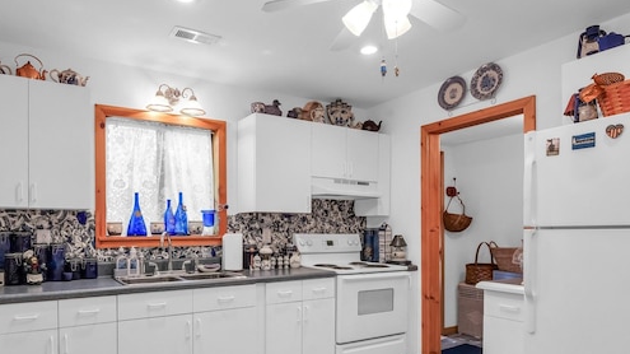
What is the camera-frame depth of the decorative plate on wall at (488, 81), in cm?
317.4
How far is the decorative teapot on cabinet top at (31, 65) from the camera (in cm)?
259.4
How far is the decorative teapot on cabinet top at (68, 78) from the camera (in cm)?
271.3
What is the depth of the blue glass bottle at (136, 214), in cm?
318.6
